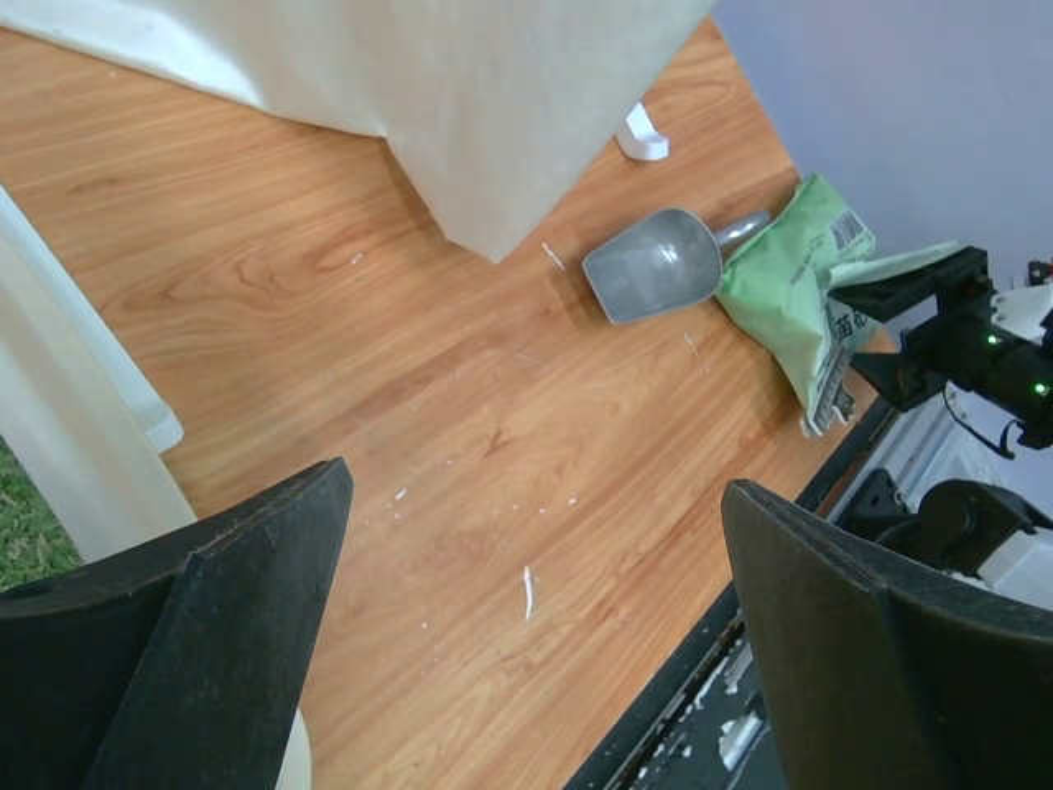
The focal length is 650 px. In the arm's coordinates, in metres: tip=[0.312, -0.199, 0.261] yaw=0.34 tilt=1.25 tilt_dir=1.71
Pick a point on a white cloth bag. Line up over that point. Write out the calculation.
White cloth bag: pixel (496, 97)
Spot straight below the gripper: (311, 553)
Gap right in the picture ≈ 0.033 m
Gap up in the picture ≈ 0.217 m
Picture right, in the arm's axes = (cos(yaw), sin(yaw)) = (cos(0.34), sin(0.34)) = (0.943, 0.333)
Picture up, in the arm's axes = (-sin(yaw), cos(yaw)) = (-0.333, 0.943)
Move = gap right × picture right + gap up × picture up = 0.033 × (0.943, 0.333) + 0.217 × (-0.333, 0.943) = (-0.041, 0.216) m
Goal = tip + move = (0.312, -0.199) + (-0.041, 0.216) = (0.271, 0.017) m
Length of the move = √((-0.041)² + 0.216²) = 0.220 m
Lined up before moving (within 0.02 m)? 0.220 ≥ 0.02, so no
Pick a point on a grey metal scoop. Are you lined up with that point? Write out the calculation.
Grey metal scoop: pixel (660, 267)
Spot straight below the gripper: (311, 553)
Gap right in the picture ≈ 0.234 m
Gap up in the picture ≈ 0.236 m
Picture right, in the arm's axes = (cos(yaw), sin(yaw)) = (cos(0.34), sin(0.34)) = (0.943, 0.333)
Picture up, in the arm's axes = (-sin(yaw), cos(yaw)) = (-0.333, 0.943)
Move = gap right × picture right + gap up × picture up = 0.234 × (0.943, 0.333) + 0.236 × (-0.333, 0.943) = (0.142, 0.300) m
Goal = tip + move = (0.312, -0.199) + (0.142, 0.300) = (0.454, 0.101) m
Length of the move = √(0.142² + 0.300²) = 0.332 m
Lined up (within 0.02 m)? 0.332 ≥ 0.02, so no
